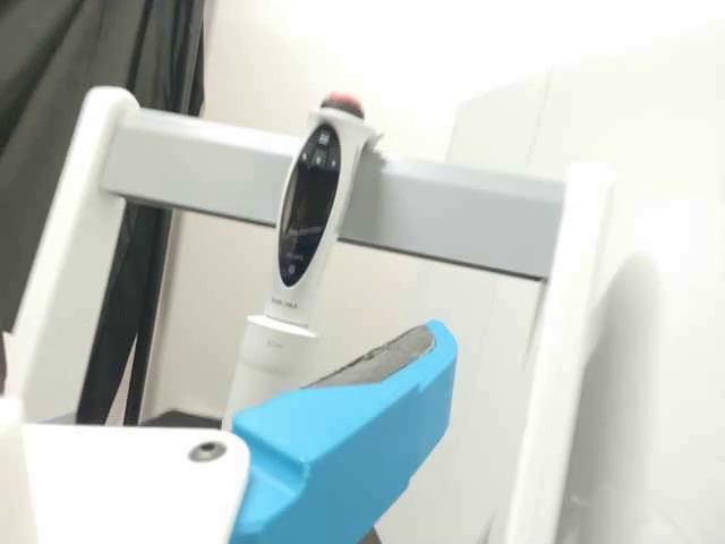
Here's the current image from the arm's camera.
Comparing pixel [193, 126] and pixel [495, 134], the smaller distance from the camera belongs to pixel [193, 126].
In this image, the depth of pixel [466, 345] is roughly 41 cm.
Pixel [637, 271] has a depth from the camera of 27 cm.
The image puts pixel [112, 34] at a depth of 91 cm.
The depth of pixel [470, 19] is 104 cm.
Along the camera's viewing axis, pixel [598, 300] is 29 cm out.
